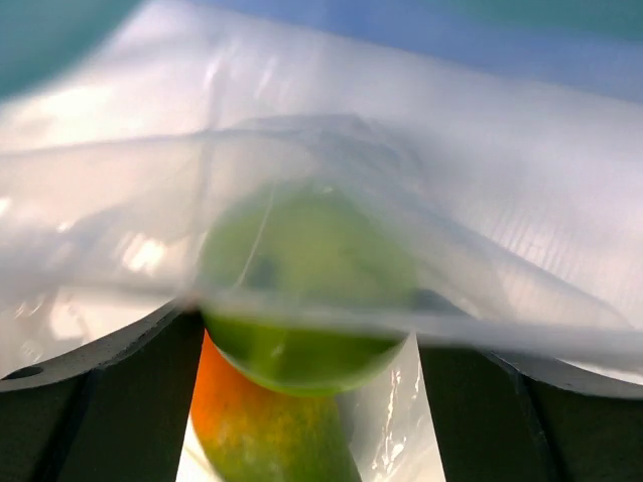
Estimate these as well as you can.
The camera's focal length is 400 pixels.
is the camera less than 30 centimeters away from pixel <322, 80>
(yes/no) yes
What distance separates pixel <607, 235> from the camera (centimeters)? 18.4 centimeters
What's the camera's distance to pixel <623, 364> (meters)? 0.181 meters
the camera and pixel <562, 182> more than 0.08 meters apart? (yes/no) yes
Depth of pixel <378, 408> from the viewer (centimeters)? 21.2 centimeters
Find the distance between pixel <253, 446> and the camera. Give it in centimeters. 15.4 centimeters
